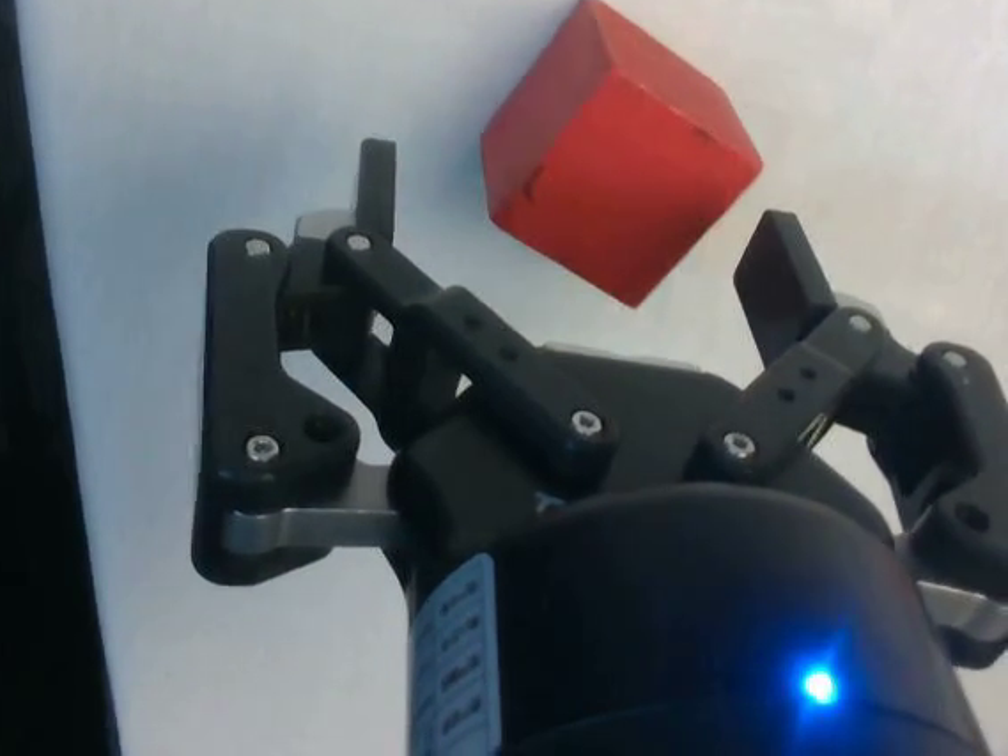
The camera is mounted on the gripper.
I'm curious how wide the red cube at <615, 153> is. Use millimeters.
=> 65mm
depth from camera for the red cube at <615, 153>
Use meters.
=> 0.257m
